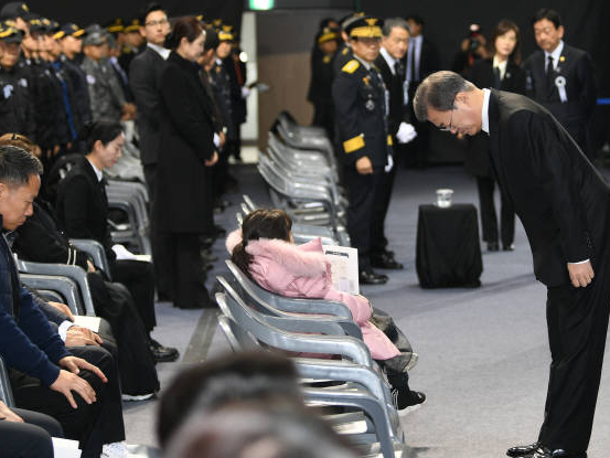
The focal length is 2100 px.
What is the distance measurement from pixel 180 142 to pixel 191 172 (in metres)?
0.18

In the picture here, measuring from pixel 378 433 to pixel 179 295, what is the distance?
6593 mm

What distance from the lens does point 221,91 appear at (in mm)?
18131

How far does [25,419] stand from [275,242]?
191cm

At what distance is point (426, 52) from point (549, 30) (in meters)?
12.3

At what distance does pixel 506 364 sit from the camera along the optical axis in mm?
9583

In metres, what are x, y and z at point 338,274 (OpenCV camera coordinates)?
(0.13, 0.17, 8.07)

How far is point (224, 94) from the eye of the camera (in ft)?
60.9

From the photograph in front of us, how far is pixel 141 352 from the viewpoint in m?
8.45

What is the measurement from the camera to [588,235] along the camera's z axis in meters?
6.79

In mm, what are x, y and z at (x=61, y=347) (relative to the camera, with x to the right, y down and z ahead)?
(-760, 368, 6526)

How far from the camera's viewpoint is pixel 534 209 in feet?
22.4

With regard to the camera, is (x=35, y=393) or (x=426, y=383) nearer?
(x=35, y=393)

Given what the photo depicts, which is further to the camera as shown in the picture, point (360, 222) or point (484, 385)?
point (360, 222)

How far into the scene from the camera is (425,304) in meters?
12.2

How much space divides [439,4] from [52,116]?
38.0ft

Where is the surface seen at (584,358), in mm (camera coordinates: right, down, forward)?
(925, 428, 6955)

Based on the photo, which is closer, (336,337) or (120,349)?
(336,337)

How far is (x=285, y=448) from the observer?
1733 mm

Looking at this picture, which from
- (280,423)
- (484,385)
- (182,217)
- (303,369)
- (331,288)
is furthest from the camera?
(182,217)

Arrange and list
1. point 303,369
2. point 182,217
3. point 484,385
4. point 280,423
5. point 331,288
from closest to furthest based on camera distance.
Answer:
point 280,423, point 303,369, point 331,288, point 484,385, point 182,217

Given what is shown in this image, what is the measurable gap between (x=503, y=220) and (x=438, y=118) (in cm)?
850

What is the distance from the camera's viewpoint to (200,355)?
32.8 feet
